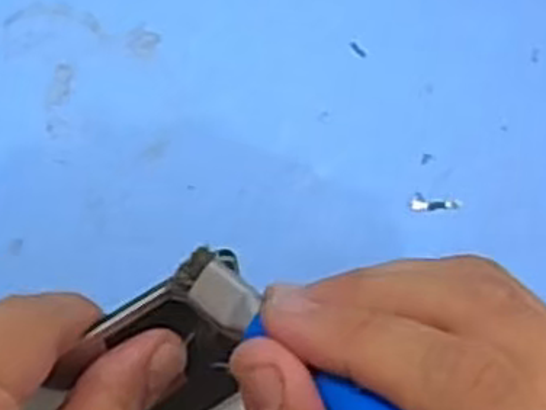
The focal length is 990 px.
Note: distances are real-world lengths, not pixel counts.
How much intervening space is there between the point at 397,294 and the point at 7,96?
0.174m

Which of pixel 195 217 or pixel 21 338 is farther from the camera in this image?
pixel 195 217

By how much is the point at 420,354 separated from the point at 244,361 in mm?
40

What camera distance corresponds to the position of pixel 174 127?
341 millimetres

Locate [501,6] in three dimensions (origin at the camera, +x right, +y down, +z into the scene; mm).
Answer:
(83, -72, 355)

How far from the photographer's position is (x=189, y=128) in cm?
34.1

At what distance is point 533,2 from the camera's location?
0.356 metres

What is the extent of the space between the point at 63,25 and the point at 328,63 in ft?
0.314

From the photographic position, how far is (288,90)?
0.346 meters

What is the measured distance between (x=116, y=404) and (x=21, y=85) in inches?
5.34

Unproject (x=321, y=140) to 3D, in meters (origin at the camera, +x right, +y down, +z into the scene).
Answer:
(0.017, -0.022, 0.342)

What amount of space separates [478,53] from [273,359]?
0.564ft

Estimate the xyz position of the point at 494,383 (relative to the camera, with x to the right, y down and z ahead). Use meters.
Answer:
(0.043, 0.035, 0.200)

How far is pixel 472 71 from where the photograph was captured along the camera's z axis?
347 millimetres

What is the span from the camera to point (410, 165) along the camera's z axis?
1.116ft

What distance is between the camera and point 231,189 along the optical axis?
336 mm

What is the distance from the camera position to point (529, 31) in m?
0.354

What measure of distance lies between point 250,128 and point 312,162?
0.024 meters

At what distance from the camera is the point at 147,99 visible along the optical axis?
0.343m
